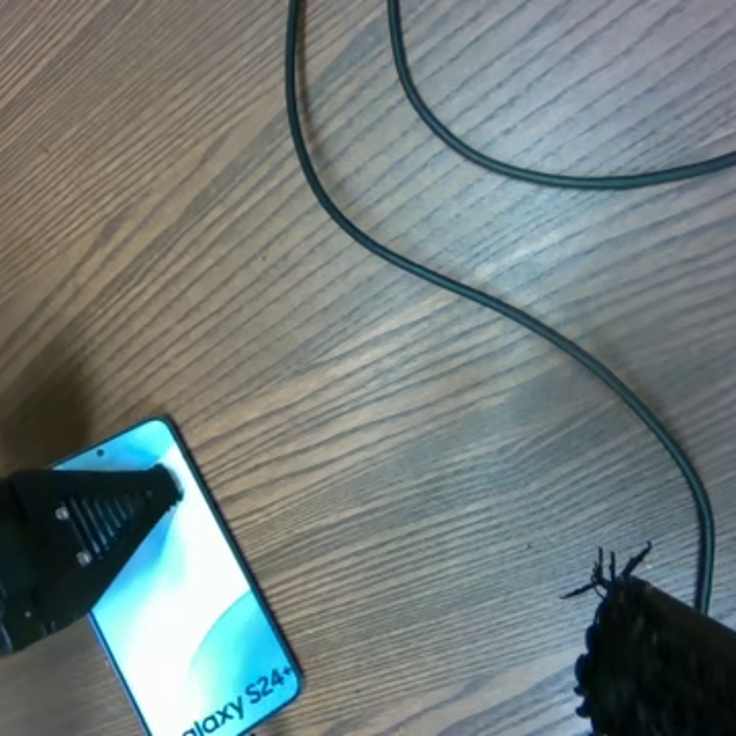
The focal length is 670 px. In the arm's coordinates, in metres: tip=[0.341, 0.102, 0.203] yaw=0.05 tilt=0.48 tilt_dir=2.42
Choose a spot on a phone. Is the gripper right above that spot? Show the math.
Phone: at (199, 653)
Going straight down, the gripper lands at: (462, 398)
Error right in the image ≈ -0.131 m
Error up in the image ≈ -0.144 m
Image right, in the arm's axes = (cos(yaw), sin(yaw)) = (cos(0.05), sin(0.05)) = (0.999, 0.050)
Image up, in the arm's axes = (-sin(yaw), cos(yaw)) = (-0.050, 0.999)
Move = error right × image right + error up × image up = -0.131 × (0.999, 0.050) + (-0.144) × (-0.050, 0.999) = (-0.124, -0.150) m
Target = tip + move = (0.341, 0.102) + (-0.124, -0.150) = (0.217, -0.048) m
Length of the move = √((-0.124)² + (-0.150)²) = 0.195 m
Lined up (within 0.02 m)? 0.195 ≥ 0.02, so no
